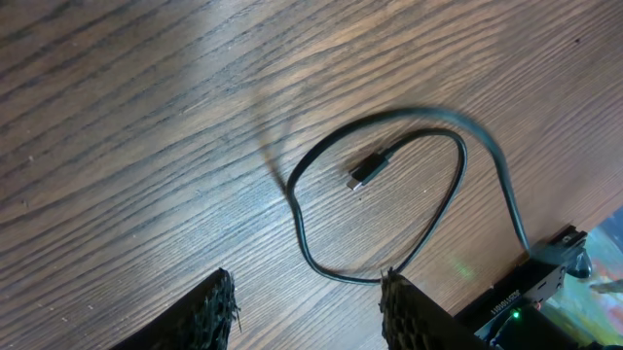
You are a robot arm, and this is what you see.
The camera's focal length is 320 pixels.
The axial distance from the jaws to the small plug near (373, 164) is 11.8 centimeters.
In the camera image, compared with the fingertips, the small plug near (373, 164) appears higher.
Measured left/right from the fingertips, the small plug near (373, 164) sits 4.0 centimeters right.
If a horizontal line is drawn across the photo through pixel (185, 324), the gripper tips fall above it.
